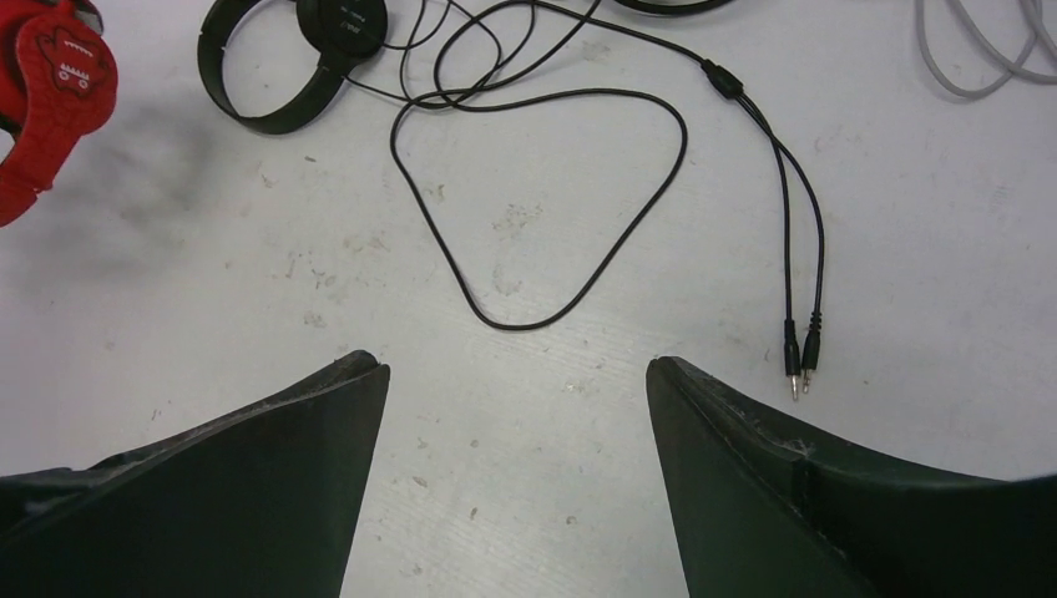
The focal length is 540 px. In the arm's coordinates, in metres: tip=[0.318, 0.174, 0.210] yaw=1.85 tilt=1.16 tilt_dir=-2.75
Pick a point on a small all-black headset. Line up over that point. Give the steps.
Small all-black headset: at (343, 46)
Spot straight below the gripper: (601, 413)
Gap right in the image ≈ -0.190 m
Gap up in the image ≈ 0.289 m
Image right, in the arm's axes = (cos(yaw), sin(yaw)) = (cos(1.85), sin(1.85)) = (-0.276, 0.961)
Image up, in the arm's axes = (-sin(yaw), cos(yaw)) = (-0.961, -0.276)
Move = gap right × image right + gap up × image up = -0.190 × (-0.276, 0.961) + 0.289 × (-0.961, -0.276) = (-0.225, -0.262) m
Goal = tip + move = (0.318, 0.174) + (-0.225, -0.262) = (0.093, -0.088) m
Distance to move = √((-0.225)² + (-0.262)²) = 0.345 m
Lined up before moving (within 0.02 m)? 0.345 ≥ 0.02, so no
